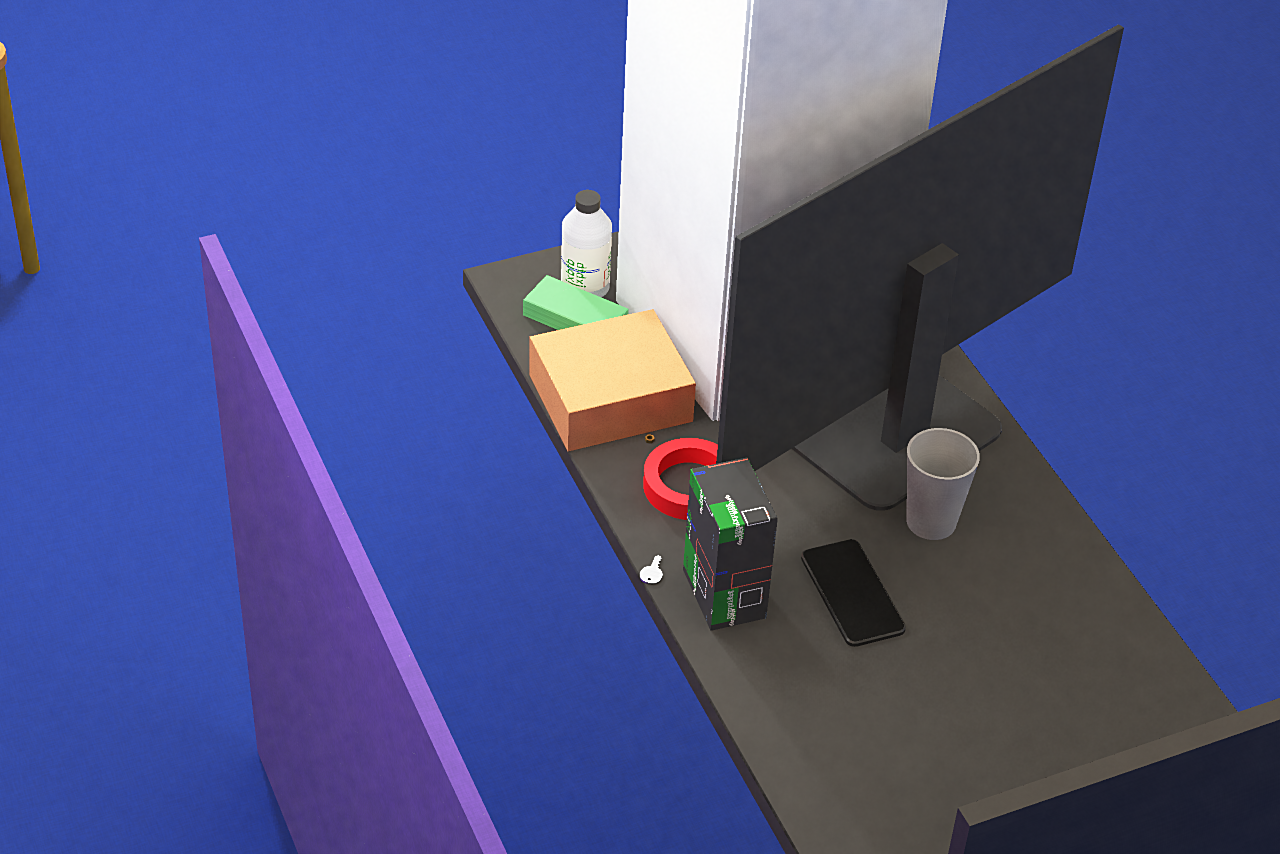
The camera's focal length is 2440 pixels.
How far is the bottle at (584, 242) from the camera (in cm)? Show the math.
Physical size ≈ 5.8 cm
Opposite edges: (562, 242), (610, 243)
Size in the image = sqrt((610 - 562)^2 + (243 - 242)^2) = 48 px
Depth = focal length * physical size / size in the image = 2440 * 5.8 / 48 = 294.8 cm
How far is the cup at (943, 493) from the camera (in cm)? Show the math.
Physical size ≈ 12.3 cm
Opposite edges: (943, 428), (943, 538)
Size in the image = 538 - 428 = 110 px
Depth = focal length * physical size / size in the image = 2440 * 12.3 / 110 = 272.8 cm
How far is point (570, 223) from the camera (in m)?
2.932
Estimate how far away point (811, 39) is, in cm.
251.9
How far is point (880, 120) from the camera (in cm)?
265.3
